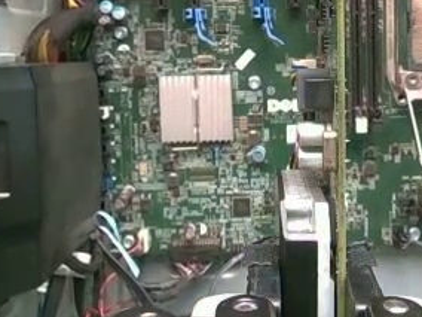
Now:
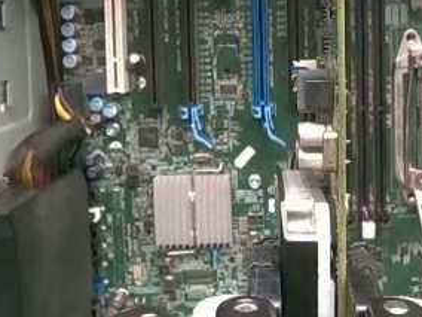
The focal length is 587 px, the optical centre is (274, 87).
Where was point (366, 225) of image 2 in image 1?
[359, 121]
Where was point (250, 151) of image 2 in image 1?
[250, 53]
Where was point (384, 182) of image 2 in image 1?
[376, 82]
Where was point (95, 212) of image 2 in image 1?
[104, 110]
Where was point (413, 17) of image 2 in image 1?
out of view
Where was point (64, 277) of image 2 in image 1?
[77, 151]
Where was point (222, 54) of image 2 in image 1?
out of view
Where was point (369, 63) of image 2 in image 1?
out of view
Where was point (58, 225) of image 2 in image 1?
[72, 100]
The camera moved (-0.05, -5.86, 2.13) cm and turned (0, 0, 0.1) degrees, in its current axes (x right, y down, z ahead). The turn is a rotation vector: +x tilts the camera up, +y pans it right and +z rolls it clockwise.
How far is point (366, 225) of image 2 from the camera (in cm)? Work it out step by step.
In image 1: (359, 121)
Lens distortion: small
Without the rotation = (359, 121) rotated by (0, 0, -0.1) degrees = (359, 121)
Parallax in y = 121 - 225 = -104 px
Pixels from centre = 121 - 87 = 34 px
Depth = (focal length × move down - pixels from centre × move ahead) / parallax = (587 × (-5.86) - 34 × 2.13) / (-104) = (-3439.82 - 72.42) / (-104) = -3512.24 / (-104) = 33.8 cm
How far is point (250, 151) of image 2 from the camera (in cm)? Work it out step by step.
In image 1: (250, 53)
Lens distortion: small
Without the rotation = (250, 53) rotated by (0, 0, -0.1) degrees = (250, 53)
Parallax in y = 53 - 151 = -98 px
Pixels from centre = 53 - 87 = -34 px
Depth = (focal length × move down - pixels from centre × move ahead) / parallax = (587 × (-5.86) - (-34) × 2.13) / (-98) = (-3439.82 - (-72.42)) / (-98) = -3367.4 / (-98) = 34.4 cm
